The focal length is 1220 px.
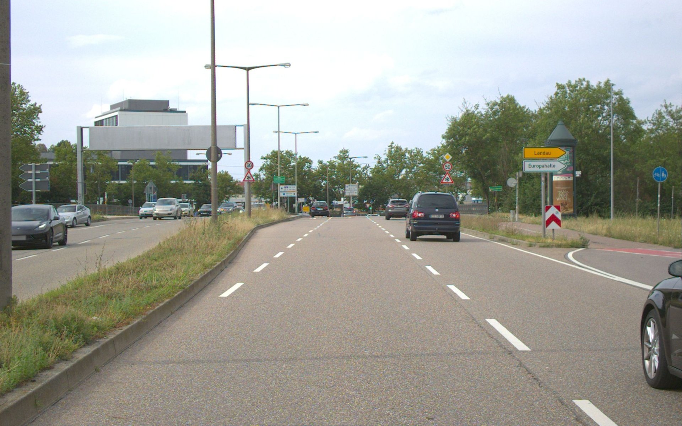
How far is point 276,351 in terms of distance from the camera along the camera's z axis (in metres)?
11.7

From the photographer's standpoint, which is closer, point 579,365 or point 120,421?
point 120,421

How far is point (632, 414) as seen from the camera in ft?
27.8

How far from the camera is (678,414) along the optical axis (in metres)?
8.53

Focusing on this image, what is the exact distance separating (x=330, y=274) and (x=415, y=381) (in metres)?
13.2

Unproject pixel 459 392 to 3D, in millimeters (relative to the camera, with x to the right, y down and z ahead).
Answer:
(934, 1415, 9448)

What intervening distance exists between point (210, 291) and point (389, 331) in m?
5.79

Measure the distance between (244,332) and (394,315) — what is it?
2.78m

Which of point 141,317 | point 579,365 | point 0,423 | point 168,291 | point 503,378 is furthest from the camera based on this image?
point 168,291

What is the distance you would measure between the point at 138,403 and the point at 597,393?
3.49 m

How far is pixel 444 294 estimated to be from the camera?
1884 cm

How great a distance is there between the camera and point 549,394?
9296mm

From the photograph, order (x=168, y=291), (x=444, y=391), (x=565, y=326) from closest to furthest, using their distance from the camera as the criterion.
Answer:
1. (x=444, y=391)
2. (x=565, y=326)
3. (x=168, y=291)

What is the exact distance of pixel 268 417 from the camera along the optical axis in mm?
8366

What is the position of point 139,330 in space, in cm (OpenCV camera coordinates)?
(-197, 119, 1197)

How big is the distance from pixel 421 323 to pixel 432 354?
265 centimetres

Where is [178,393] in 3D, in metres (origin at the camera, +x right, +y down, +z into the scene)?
(-1.21, 1.39, 9.22)

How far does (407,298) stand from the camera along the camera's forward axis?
17.9 m

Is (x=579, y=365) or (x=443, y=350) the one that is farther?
(x=443, y=350)

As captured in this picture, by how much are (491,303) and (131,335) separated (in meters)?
7.00

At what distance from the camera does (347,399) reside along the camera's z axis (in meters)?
9.03

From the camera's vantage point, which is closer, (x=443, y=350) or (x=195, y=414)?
(x=195, y=414)

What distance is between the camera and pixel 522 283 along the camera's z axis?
2153 cm
